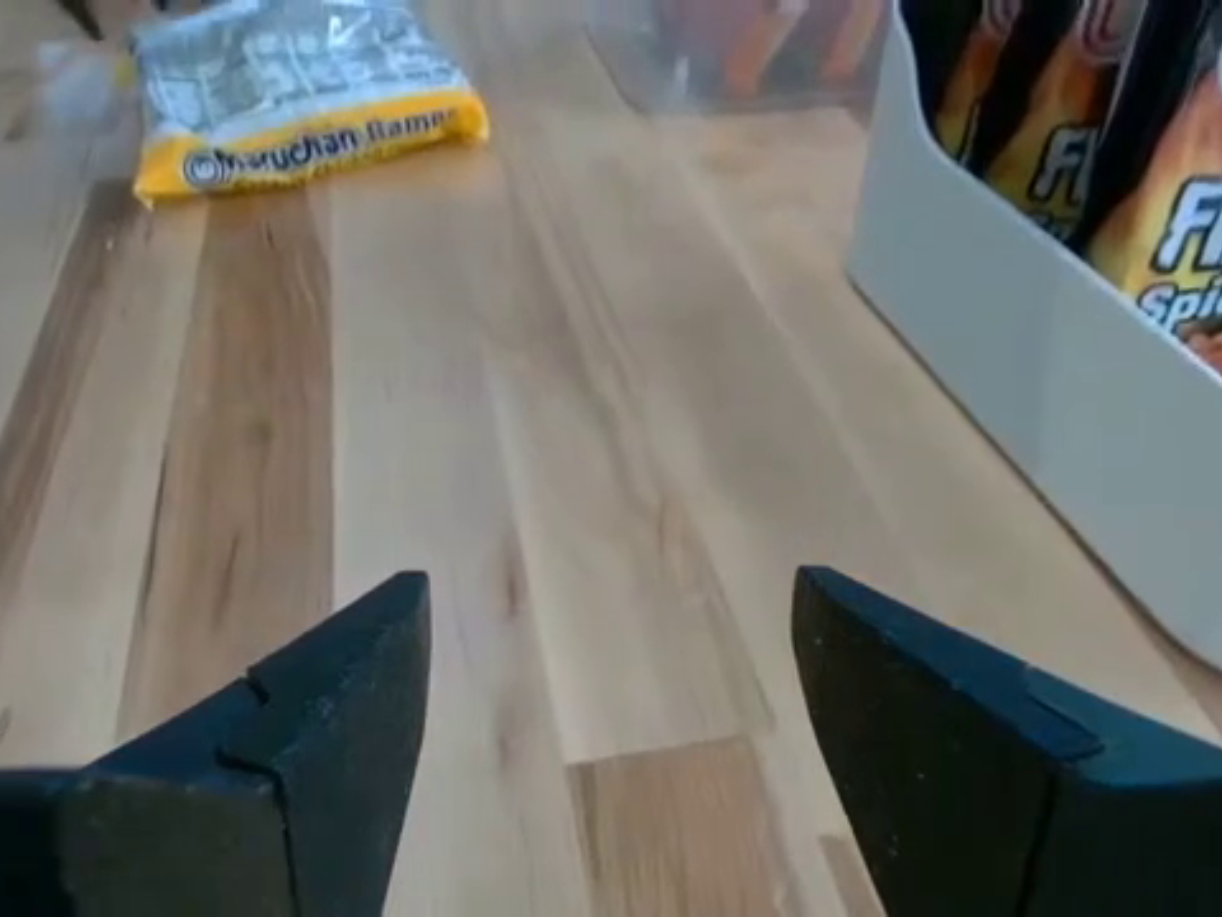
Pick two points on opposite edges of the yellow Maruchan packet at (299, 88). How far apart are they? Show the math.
Actual span ≈ 12.2 cm
Edge pixels: (146, 107), (460, 70)
Apparent span = √((460 − 146)² + (107 − 70)²) = 316 px
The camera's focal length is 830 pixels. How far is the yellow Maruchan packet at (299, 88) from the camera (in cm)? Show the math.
Depth = focal length × actual span ÷ apparent span = 830 × 12.2 ÷ 316 = 32.0 cm
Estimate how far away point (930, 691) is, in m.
0.074
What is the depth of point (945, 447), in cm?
22.4
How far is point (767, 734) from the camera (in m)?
0.168
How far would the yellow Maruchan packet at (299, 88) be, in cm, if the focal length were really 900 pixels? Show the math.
Depth = focal length × actual span ÷ apparent span = 900 × 12.2 ÷ 316 = 34.7 cm
